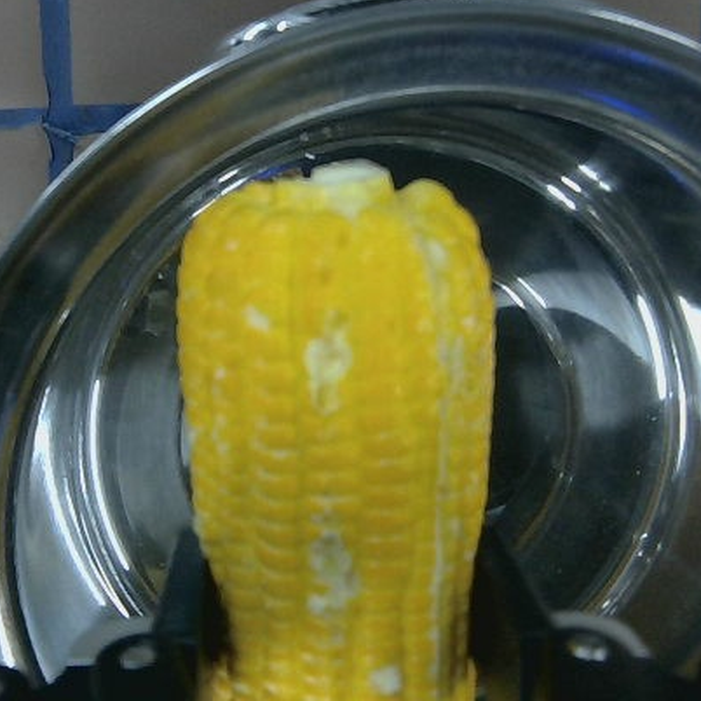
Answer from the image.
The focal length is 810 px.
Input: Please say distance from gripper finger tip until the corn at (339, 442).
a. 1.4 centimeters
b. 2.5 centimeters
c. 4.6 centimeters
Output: c
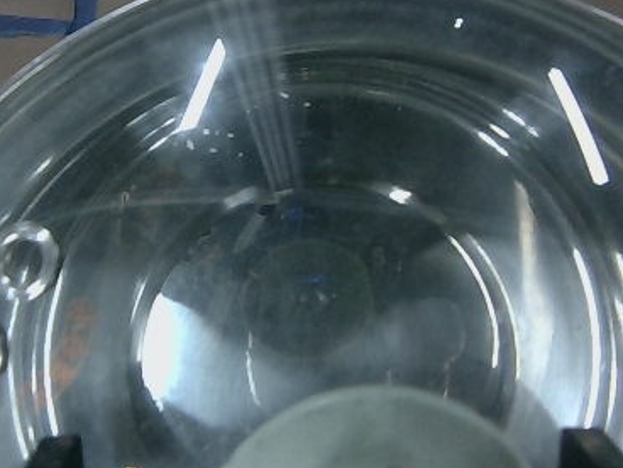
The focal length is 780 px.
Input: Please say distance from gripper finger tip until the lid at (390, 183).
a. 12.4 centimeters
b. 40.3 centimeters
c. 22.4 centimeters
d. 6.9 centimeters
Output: a
